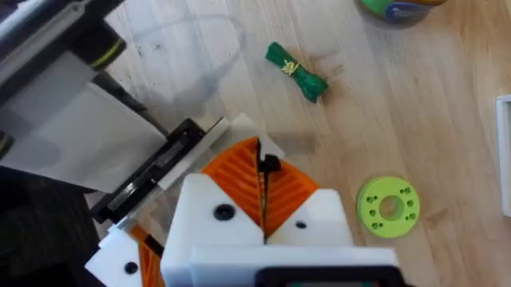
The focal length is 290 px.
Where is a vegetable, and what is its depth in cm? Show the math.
Pixel: (295, 71)
Endpoints: (266, 51), (322, 94)
Size in pixels = √((322 - 266)² + (94 - 51)²) = 71 px
Real size ≈ 9.6 cm
Depth = focal length · real size / size in pixels = 290 · 9.6 / 71 = 39.2 cm
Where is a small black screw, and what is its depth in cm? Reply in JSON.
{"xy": [268, 166], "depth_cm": 17.9}
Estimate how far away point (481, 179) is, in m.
0.448
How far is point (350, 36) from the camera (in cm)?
42.8
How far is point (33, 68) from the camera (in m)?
0.113
